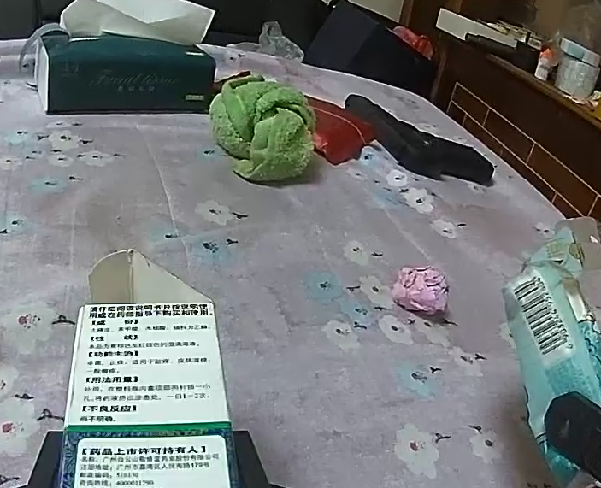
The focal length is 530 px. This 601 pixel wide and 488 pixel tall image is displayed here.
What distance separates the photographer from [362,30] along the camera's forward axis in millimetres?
1280

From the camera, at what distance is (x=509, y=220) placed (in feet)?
1.501

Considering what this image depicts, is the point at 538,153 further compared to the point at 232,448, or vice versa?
the point at 538,153

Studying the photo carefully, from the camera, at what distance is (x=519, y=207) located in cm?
49.5

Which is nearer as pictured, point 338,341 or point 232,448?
point 232,448

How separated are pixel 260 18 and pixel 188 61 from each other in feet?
3.648

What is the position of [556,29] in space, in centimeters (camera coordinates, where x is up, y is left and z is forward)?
(57.5, -72.1, 121.4)

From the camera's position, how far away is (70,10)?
396 millimetres

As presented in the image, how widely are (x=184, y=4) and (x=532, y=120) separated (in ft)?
2.714

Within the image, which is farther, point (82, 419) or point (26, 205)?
point (26, 205)

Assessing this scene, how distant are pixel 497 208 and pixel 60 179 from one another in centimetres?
37.5

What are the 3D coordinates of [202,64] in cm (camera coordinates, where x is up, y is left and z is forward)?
(15.4, 7.6, 42.5)

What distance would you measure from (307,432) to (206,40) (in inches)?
52.80

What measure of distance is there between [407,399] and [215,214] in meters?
0.156

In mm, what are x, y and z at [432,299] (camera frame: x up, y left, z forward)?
(-27, -71, 274)

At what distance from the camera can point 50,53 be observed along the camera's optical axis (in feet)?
1.190

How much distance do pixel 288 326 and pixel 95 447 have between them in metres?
0.158

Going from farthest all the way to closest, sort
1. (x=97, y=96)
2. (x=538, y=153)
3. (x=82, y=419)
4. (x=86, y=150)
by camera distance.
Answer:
(x=538, y=153) > (x=97, y=96) > (x=86, y=150) > (x=82, y=419)

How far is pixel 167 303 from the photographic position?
12.2 centimetres

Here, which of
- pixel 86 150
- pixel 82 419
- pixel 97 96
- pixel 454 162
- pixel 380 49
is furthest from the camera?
pixel 380 49

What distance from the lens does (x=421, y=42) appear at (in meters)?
1.362

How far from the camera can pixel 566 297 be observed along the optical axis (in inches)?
6.51

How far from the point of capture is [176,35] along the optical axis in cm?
42.8
